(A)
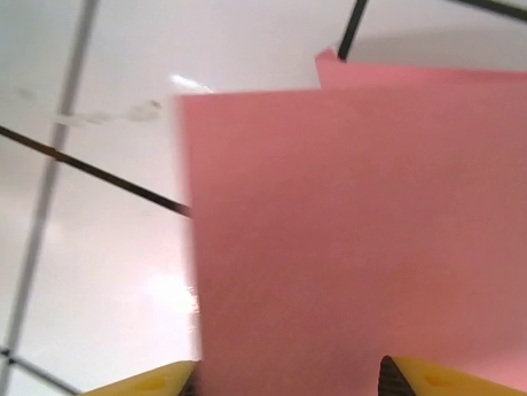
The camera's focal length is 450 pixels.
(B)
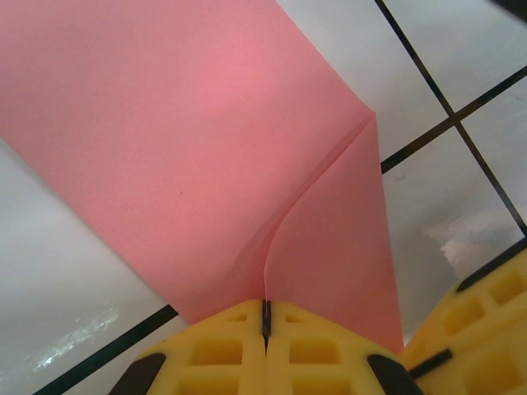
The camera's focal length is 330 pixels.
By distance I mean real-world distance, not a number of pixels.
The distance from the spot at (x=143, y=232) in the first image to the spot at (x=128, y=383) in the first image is 0.111 m.
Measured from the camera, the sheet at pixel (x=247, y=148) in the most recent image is 0.106 m away.
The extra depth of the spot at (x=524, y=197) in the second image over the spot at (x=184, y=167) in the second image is 0.038 m.
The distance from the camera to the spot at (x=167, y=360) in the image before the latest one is 0.189 m.
